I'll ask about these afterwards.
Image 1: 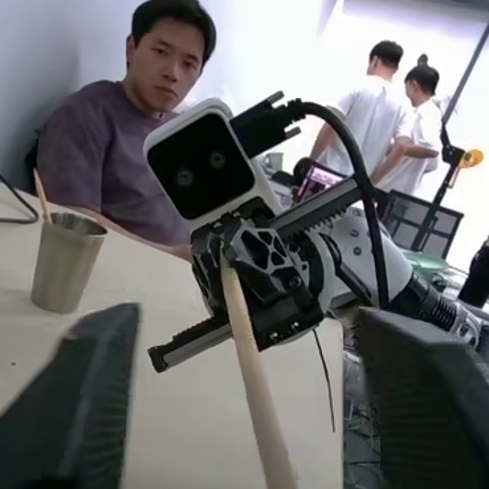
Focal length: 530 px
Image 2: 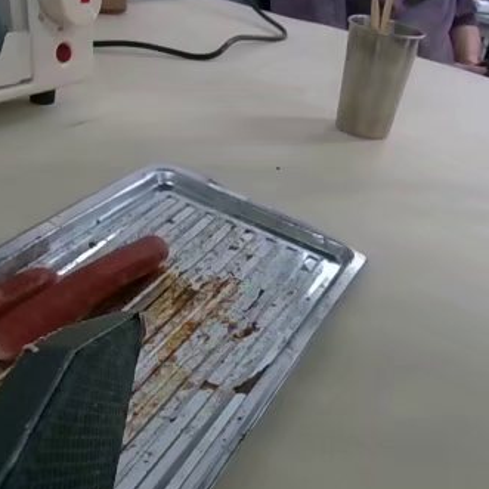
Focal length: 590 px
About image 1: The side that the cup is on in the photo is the left.
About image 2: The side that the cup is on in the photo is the right.
